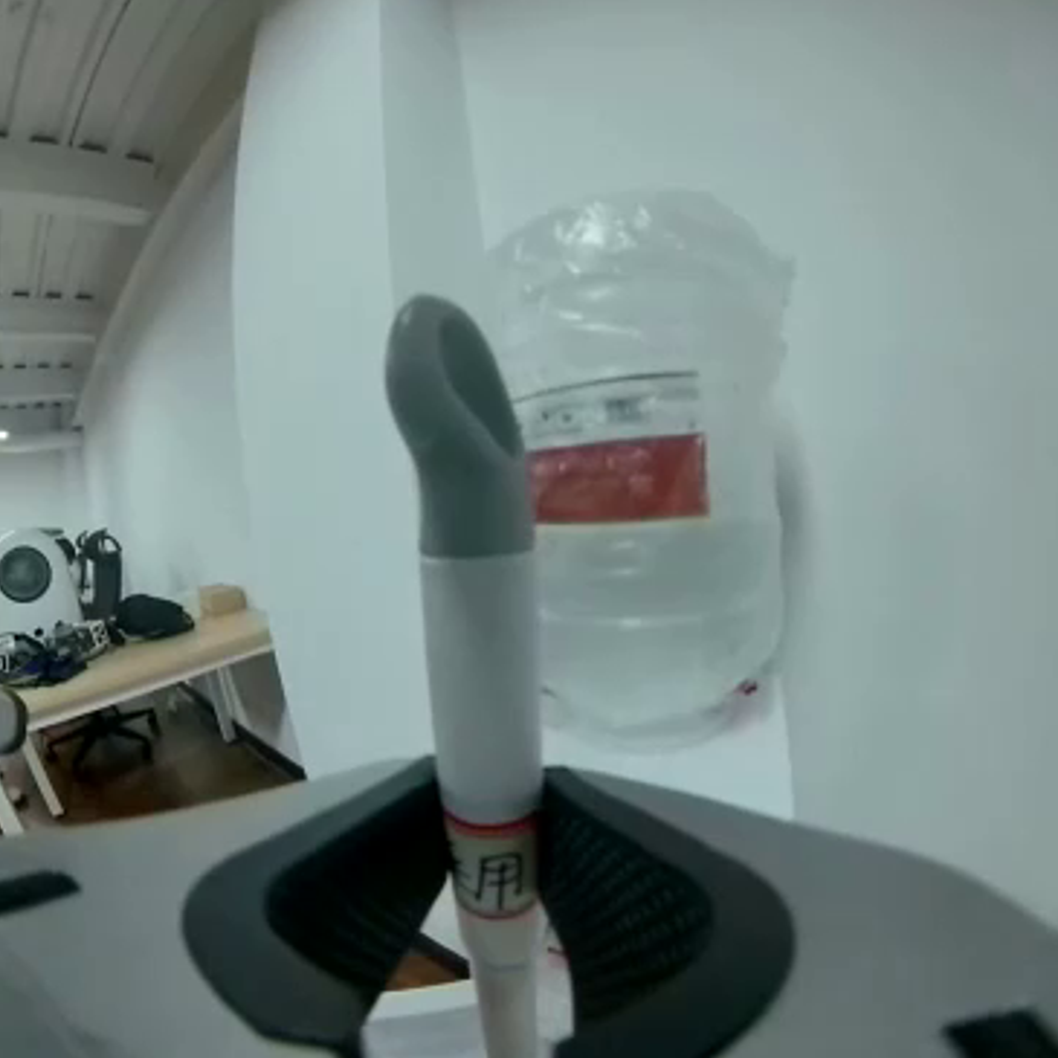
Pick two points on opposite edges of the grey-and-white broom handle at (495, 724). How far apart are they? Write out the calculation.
True size ≈ 2.1 cm
Endpoints: (433, 733), (537, 719)
Size in pixels = √((537 − 433)² + (733 − 719)²) = 105 px
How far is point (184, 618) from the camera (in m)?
1.277
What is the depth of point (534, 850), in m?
0.090
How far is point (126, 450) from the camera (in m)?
2.636
